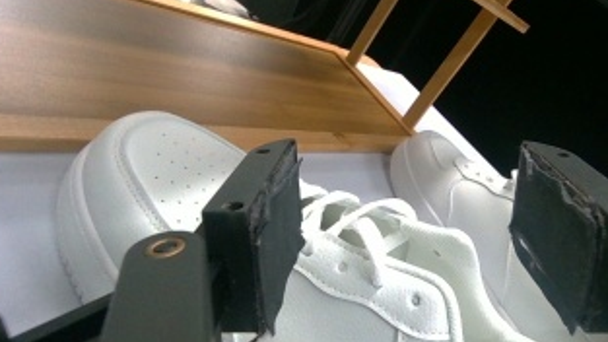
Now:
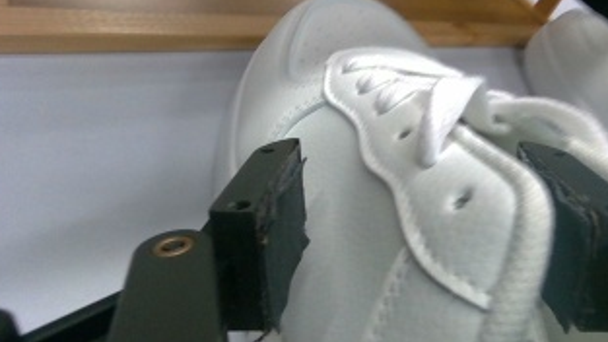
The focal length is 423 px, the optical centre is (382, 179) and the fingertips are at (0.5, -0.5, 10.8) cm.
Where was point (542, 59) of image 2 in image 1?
[402, 167]
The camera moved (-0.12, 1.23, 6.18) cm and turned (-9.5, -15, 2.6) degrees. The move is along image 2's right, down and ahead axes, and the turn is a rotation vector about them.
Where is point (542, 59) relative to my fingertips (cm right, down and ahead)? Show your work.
Same point in image 1: (402, 167)
Lens distortion: small, but the shift is too small to rely on once the turn is undone
Depth by eye ~ 33.0 cm
Right of the camera = (x - centre x) * depth / focal length = (542 - 382) * 33.0 / 423 = 12.5 cm
Down from the camera = (y - centre y) * depth / focal length = (59 - 179) * 33.0 / 423 = -9.4 cm
Offset = (right, down, depth) - fingertips = (12.5, -9.4, 33.0) - (0.5, -0.5, 10.8) = (12.0, -8.9, 22.2) cm
Would closing now pinch that exact spot? no
